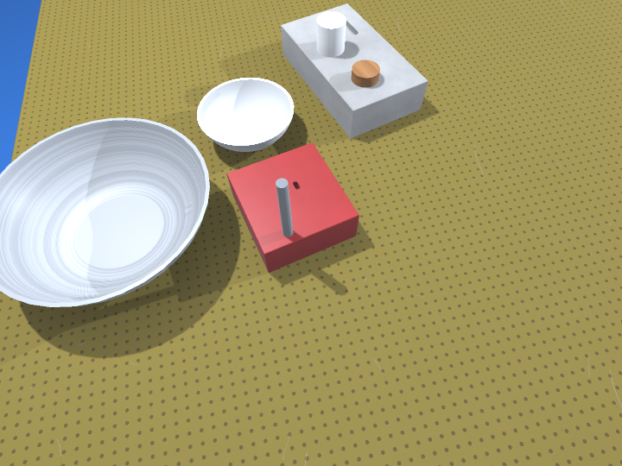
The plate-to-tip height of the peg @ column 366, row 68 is 11 millimetres.
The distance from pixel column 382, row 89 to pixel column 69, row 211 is 304 millimetres.
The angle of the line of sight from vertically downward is 31 deg.
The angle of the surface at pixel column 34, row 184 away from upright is 33 deg.
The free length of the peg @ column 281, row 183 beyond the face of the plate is 61 millimetres.
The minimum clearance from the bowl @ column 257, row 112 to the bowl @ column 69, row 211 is 28 millimetres.
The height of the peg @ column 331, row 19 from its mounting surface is 31 millimetres.
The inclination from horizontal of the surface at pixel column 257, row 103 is 46 deg.
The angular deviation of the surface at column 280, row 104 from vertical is 32 deg.
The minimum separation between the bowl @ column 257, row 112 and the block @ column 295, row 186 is 21 millimetres.
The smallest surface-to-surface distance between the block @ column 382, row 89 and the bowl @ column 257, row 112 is 38 millimetres.
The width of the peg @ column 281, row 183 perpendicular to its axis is 8 millimetres.
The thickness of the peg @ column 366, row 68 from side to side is 27 millimetres.
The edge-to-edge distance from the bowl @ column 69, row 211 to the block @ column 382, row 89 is 143 millimetres.
